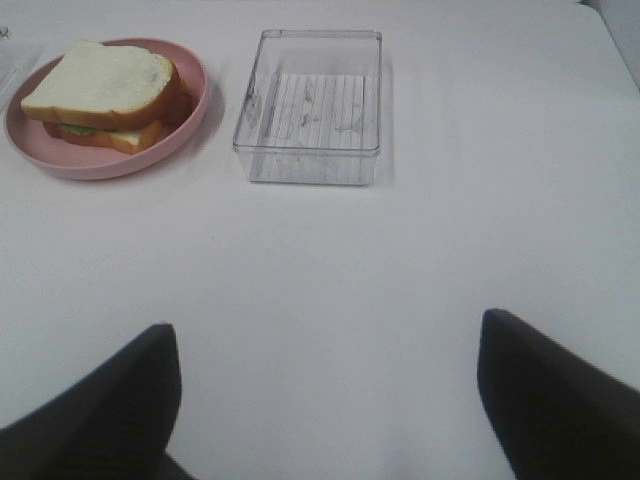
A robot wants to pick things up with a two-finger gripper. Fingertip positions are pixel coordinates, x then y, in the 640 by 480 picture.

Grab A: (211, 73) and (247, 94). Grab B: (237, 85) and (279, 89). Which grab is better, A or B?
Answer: B

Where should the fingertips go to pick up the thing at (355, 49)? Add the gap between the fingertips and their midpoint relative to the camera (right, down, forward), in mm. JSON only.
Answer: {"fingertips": [[238, 86], [278, 91]], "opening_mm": 45, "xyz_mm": [-66, -140, 532]}

